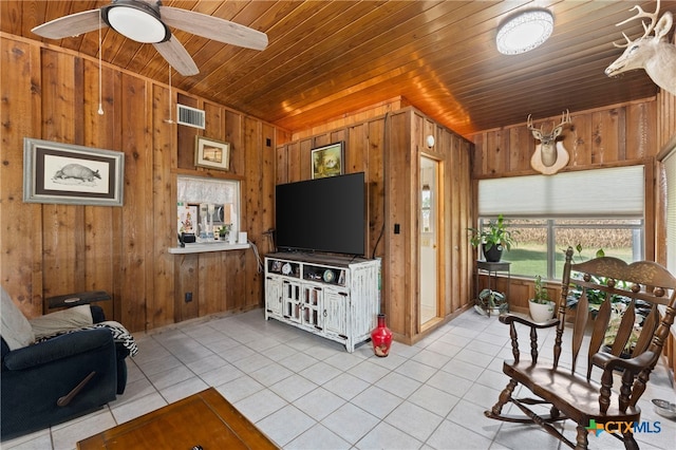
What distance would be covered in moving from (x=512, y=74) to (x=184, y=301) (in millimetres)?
4607

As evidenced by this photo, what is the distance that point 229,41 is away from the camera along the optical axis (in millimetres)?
1871

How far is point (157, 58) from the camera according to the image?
9.63 ft

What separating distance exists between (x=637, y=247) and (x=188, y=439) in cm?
495

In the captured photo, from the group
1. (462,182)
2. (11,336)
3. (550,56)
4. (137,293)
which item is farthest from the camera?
(462,182)

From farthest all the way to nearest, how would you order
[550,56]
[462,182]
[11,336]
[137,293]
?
1. [462,182]
2. [137,293]
3. [550,56]
4. [11,336]

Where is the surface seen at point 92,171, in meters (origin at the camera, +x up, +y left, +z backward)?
(0.56, 2.56, -2.96)

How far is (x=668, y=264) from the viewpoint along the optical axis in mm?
2639

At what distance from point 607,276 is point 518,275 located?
2.89 m

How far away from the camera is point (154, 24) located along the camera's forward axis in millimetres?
1621

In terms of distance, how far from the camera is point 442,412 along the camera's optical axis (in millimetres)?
2021

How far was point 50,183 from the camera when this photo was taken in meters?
2.73

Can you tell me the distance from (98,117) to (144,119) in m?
0.42

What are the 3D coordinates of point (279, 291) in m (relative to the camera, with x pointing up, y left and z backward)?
(-0.86, 0.76, -3.69)

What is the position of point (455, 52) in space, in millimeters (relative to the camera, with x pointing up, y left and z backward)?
(1603, -1093, -2643)

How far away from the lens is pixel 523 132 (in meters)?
4.29

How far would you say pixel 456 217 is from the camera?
163 inches

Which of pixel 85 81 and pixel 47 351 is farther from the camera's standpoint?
pixel 85 81

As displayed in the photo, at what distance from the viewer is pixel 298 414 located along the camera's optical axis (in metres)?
2.00

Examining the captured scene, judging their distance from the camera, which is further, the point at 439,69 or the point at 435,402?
the point at 439,69

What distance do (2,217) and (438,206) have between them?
451 centimetres

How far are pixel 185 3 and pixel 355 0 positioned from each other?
4.27 ft

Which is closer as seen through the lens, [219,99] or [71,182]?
[71,182]
